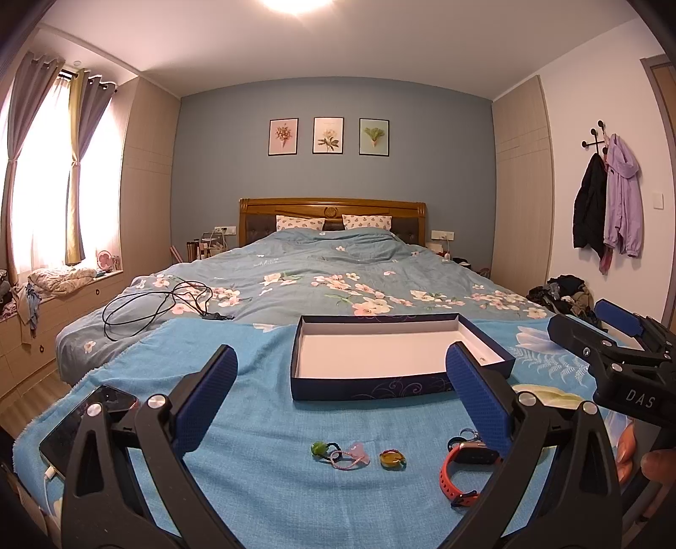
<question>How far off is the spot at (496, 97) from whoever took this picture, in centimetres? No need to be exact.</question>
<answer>204 cm</answer>
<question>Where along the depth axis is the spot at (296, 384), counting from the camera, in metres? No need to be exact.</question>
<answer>0.26 m</answer>
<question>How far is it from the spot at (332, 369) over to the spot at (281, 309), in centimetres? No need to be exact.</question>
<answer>36 cm</answer>
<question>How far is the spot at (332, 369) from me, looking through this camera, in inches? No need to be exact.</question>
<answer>13 in</answer>
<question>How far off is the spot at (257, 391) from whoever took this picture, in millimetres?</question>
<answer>274 mm</answer>
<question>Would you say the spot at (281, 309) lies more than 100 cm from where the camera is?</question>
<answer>no</answer>
